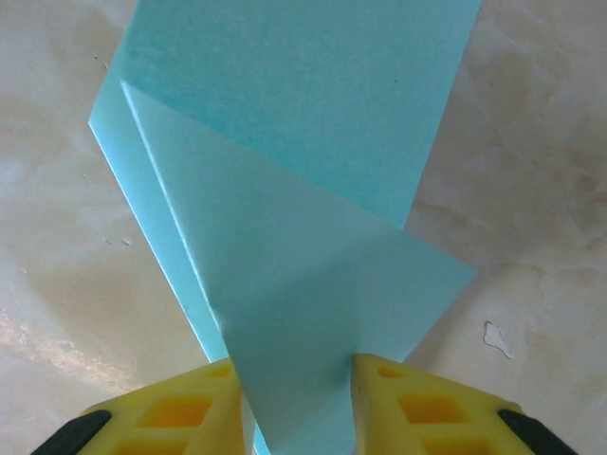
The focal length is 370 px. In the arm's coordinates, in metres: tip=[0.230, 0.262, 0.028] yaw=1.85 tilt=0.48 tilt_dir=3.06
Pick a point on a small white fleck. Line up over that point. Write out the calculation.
Small white fleck: at (499, 339)
Going straight down, the gripper lands at: (301, 363)
Gap right in the picture: about 0.074 m
Gap up in the picture: about -0.003 m
Picture right, in the arm's axes = (cos(yaw), sin(yaw)) = (cos(1.85), sin(1.85)) = (-0.276, 0.961)
Picture up, in the arm's axes = (-sin(yaw), cos(yaw)) = (-0.961, -0.276)
Move = gap right * picture right + gap up * picture up = 0.074 * (-0.276, 0.961) + (-0.003) * (-0.961, -0.276) = (-0.018, 0.072) m
Goal = tip + move = (0.230, 0.262) + (-0.018, 0.072) = (0.212, 0.334) m
Distance to move = sqrt((-0.018)^2 + 0.072^2) = 0.074 m
Lined up before the move (within 0.02 m)? 0.074 >= 0.02, so no
